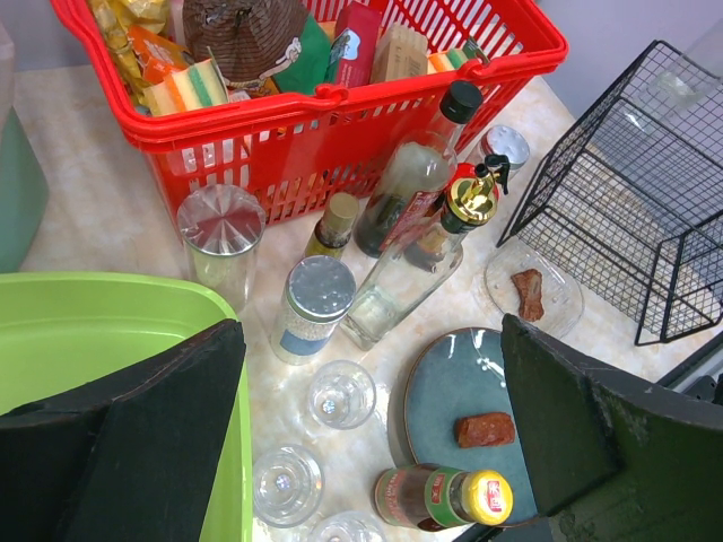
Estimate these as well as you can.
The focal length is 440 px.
(1) Which way should I push the metal lid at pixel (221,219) to get it closer to the yellow-capped sauce bottle at pixel (427,497): right or left, from the camera's view?
Solution: Right.
(2) A horizontal line sweeps up the photo from the bottom edge. Which of the metal lid or the yellow-capped sauce bottle at pixel (427,497) does it touch first?
Solution: The yellow-capped sauce bottle.
(3) If a loop walks image rows from top to bottom, which of the metal lid or the yellow-capped sauce bottle at pixel (427,497) does it hit last?
Solution: The yellow-capped sauce bottle.
(4) If you stood facing the lens, would the yellow-capped sauce bottle at pixel (427,497) be on your right compared to the metal lid?
Solution: No.
(5) Which vertical rule-of-thirds line is the lime-green tray at pixel (73,328) nearer to: left or right?
Solution: Left.
